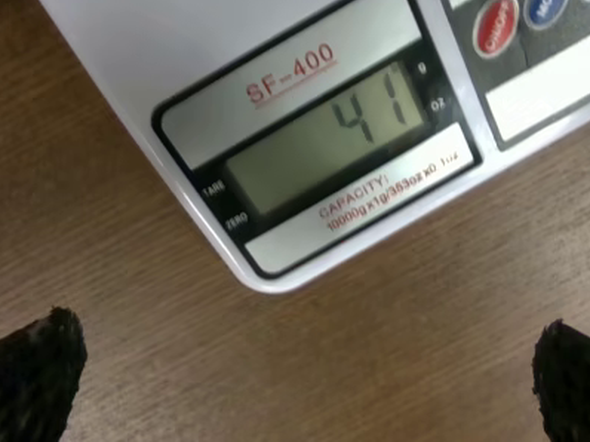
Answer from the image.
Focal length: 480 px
real length of the display seen at (355, 123) (mm) = 49
estimated width of the display seen at (355, 123) (mm) = 17
the scale seen at (341, 55) distance from viewpoint (mm) = 114
